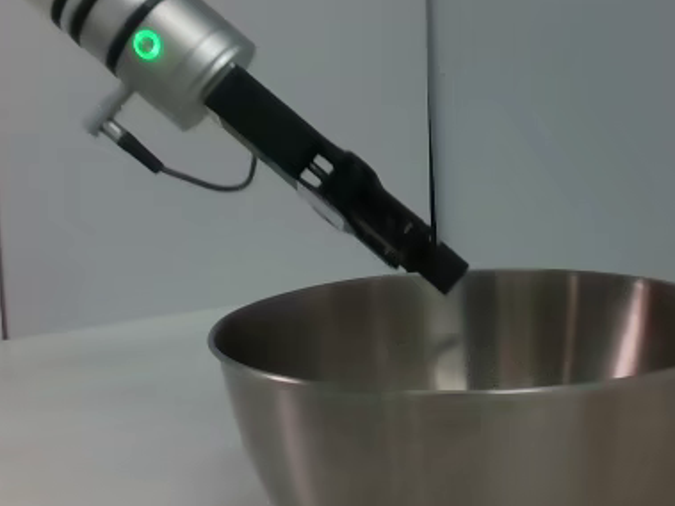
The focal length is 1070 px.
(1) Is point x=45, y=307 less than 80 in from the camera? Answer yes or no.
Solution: yes
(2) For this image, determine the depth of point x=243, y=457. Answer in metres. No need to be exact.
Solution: 0.57
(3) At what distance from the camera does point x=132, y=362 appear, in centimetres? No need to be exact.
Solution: 78
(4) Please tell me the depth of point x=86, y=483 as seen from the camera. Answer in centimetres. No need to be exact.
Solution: 55
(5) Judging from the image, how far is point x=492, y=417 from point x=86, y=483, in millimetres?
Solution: 260
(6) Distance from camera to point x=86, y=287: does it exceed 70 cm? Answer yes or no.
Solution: yes
